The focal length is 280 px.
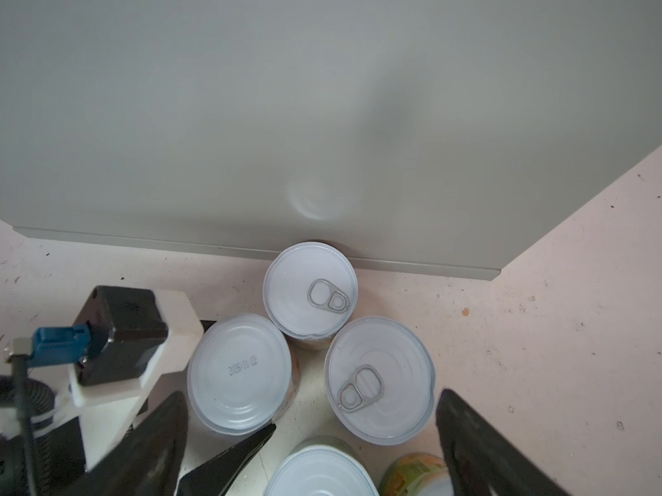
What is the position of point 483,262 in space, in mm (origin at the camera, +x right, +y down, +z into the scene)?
(134, 12, 261)

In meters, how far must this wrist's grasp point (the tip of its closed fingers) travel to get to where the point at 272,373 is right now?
0.11

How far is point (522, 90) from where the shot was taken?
0.406ft

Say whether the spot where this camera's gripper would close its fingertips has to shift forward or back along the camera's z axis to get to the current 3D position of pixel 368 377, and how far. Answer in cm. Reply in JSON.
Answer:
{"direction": "forward", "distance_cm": 10.1}

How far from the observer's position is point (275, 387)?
0.626 ft

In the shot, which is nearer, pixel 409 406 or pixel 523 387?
pixel 409 406

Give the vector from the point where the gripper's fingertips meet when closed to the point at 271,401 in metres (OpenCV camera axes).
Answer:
(-0.032, 0.048, 0.093)

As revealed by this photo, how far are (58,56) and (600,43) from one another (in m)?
0.22

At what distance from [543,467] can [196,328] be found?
0.27m

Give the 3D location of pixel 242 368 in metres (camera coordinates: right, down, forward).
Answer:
(-0.064, 0.082, 0.196)

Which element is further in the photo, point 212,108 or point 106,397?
point 212,108

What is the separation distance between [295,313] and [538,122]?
0.582ft

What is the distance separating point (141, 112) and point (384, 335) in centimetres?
20.2

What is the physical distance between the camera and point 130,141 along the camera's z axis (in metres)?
0.16

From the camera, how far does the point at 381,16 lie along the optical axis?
0.336ft

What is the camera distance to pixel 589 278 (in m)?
0.29

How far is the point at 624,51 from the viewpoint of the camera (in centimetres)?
11.0

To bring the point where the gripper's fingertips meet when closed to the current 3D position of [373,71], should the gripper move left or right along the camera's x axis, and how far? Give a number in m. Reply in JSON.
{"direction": "right", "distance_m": 0.027}

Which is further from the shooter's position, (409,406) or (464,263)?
(464,263)

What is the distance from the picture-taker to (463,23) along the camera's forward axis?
10.4 cm

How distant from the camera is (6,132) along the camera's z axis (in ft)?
0.54

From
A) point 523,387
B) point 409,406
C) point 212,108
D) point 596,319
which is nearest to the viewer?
point 212,108

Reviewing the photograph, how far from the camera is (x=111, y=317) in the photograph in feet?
0.36

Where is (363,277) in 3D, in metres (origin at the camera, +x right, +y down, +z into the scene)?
(0.032, 0.028, 0.289)

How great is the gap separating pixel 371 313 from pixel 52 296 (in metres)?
0.34

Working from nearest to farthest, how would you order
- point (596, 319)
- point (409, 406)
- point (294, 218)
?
point (409, 406) < point (294, 218) < point (596, 319)

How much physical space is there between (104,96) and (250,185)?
90 mm
